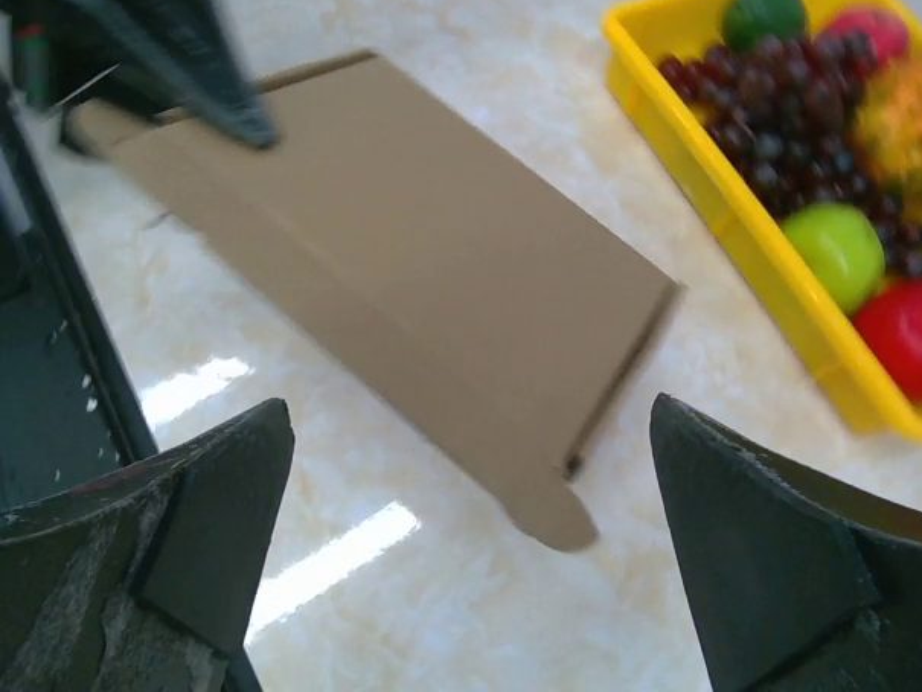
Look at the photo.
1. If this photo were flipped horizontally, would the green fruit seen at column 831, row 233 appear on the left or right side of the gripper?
left
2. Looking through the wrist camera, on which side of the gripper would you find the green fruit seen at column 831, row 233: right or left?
right
